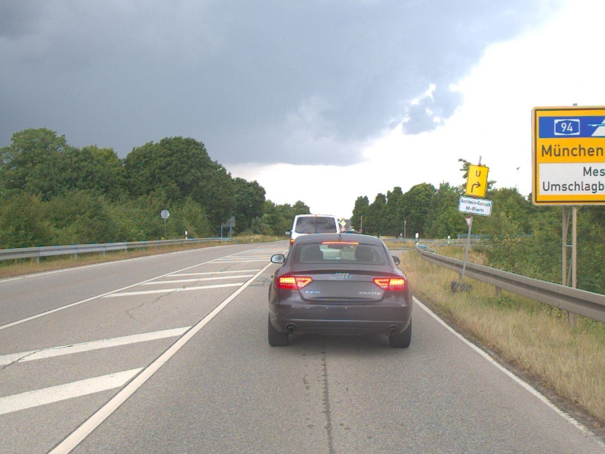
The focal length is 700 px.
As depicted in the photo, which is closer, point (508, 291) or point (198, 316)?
point (198, 316)

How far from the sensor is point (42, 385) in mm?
6819

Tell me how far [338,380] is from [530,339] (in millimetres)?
2803

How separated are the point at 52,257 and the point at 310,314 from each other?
80.5ft

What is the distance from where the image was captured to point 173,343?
9.20 metres

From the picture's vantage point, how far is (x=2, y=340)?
30.6 feet

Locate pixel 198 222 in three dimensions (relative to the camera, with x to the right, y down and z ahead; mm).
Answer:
(-10292, -445, 69577)

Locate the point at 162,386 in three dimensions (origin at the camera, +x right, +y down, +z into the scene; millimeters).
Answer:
(-1347, 1465, 6826)

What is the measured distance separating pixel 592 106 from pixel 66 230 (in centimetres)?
2711

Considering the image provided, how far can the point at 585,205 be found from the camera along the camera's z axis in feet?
37.2

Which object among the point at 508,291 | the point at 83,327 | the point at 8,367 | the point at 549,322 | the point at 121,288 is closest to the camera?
the point at 8,367

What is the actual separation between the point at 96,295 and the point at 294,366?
8686 millimetres

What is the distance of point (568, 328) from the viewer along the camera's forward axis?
30.0ft

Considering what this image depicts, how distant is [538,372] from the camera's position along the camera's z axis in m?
7.15

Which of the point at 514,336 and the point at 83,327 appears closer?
the point at 514,336

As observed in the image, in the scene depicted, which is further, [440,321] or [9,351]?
[440,321]

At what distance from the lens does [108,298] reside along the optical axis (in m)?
14.9

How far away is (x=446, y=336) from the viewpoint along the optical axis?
979 centimetres

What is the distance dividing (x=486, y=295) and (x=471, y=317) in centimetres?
268

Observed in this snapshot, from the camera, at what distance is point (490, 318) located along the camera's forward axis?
1025 centimetres

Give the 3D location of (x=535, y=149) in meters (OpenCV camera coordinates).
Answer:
(3.72, -1.18, 11.16)

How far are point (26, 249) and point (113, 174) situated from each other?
51132 millimetres

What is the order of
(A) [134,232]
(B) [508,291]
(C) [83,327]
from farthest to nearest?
(A) [134,232], (B) [508,291], (C) [83,327]
